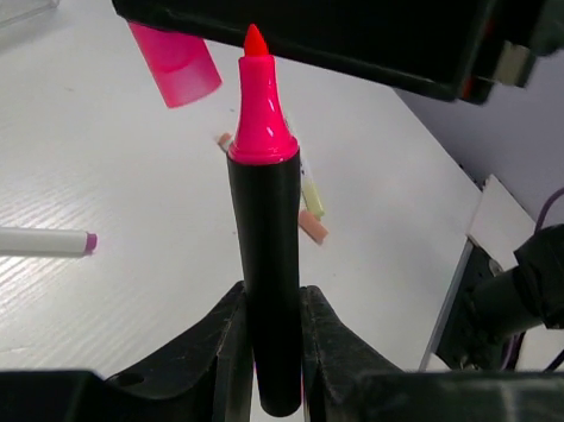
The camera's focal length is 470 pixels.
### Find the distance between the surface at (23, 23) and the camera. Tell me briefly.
About 34.6 cm from the camera.

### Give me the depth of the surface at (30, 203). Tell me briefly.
Looks like 27.8 cm.

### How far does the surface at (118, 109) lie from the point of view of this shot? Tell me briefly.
Estimated at 35.6 cm.

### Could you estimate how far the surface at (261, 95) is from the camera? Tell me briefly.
9.9 cm from the camera.

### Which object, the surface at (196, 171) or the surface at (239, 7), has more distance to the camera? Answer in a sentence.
The surface at (196, 171) is the farther one.

